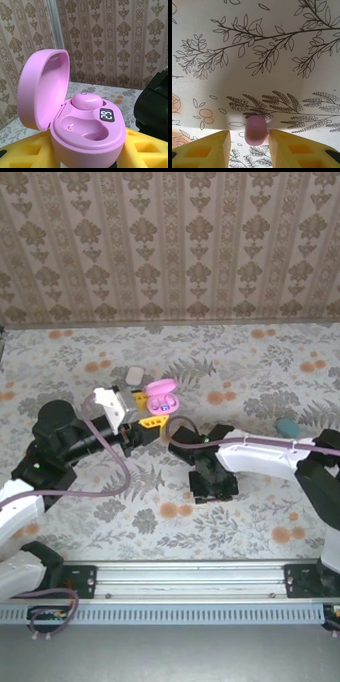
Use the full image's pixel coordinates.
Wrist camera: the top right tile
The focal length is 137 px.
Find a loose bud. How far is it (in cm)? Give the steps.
Position in the image: (256, 130)
Edges: (256, 115), (256, 145)
Apparent size = 145 − 115 = 30 px
Physical size ≈ 2.1 cm
Depth = focal length × physical size ÷ apparent size = 137 × 2.1 ÷ 30 = 9.6 cm
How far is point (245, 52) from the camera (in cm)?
7.4
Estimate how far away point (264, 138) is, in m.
0.094
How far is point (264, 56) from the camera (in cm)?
7.5
